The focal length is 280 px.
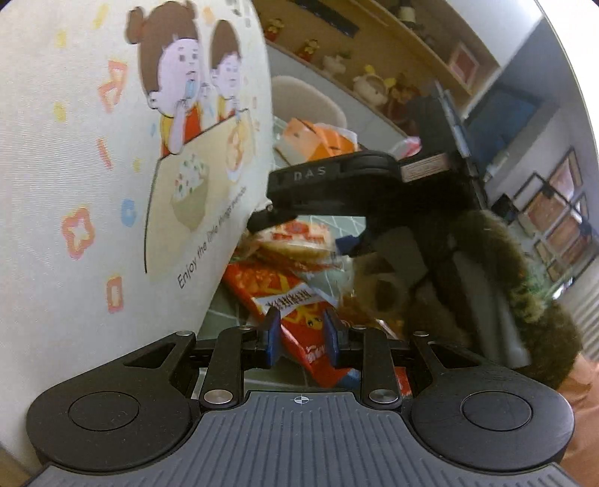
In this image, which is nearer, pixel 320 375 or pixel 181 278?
pixel 181 278

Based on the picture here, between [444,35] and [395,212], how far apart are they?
1.715m

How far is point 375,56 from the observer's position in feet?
4.222

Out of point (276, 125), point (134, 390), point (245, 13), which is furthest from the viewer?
point (276, 125)

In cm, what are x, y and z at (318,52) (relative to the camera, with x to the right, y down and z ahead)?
(10.2, -106.0, 125.9)

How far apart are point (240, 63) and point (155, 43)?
0.112 meters

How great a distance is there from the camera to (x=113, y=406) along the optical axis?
1.87 inches

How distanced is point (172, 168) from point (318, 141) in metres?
0.375

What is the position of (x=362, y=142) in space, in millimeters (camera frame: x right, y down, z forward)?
(329, -551, 1390)

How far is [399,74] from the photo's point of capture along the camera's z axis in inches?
53.41

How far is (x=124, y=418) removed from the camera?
0.147 feet

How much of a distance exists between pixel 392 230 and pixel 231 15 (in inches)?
7.46

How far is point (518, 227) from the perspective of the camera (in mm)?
2002

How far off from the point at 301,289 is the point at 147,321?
0.138 meters

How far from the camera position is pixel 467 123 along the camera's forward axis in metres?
2.654

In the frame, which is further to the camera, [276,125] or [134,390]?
[276,125]

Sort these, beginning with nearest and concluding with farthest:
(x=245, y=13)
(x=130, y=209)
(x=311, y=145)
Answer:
(x=130, y=209) < (x=245, y=13) < (x=311, y=145)

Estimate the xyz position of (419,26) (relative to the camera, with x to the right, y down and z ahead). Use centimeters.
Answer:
(67.0, -124.1, 110.3)

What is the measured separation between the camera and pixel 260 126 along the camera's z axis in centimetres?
24.6

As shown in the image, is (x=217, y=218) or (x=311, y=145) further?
(x=311, y=145)

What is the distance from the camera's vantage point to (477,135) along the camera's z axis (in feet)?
8.222

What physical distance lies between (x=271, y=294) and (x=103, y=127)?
0.522ft

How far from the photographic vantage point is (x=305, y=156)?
45.4cm
